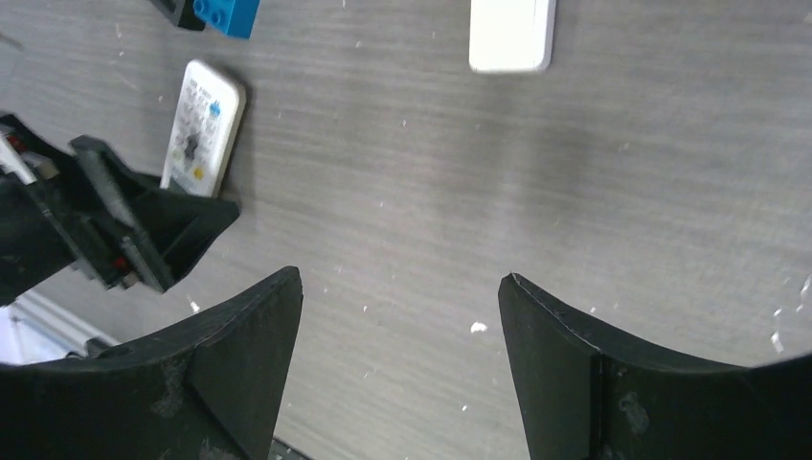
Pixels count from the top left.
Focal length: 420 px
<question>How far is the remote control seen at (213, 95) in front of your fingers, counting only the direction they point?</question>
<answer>About 17.5 centimeters along the axis.</answer>
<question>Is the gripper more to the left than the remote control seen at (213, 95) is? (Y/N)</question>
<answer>N</answer>
